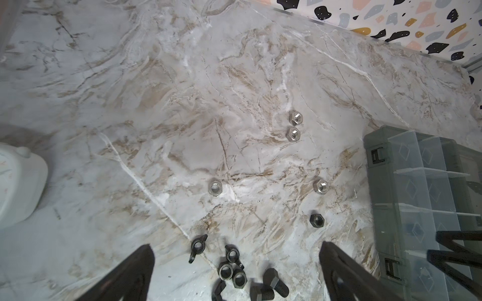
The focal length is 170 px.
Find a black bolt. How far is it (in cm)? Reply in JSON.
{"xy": [272, 280], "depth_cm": 24.7}
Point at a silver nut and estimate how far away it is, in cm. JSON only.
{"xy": [293, 134], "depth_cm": 33.7}
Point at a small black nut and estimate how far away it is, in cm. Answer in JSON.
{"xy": [317, 220], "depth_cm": 30.9}
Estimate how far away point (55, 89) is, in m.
0.26
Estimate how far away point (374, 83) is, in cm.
42.6
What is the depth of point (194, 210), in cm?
26.7
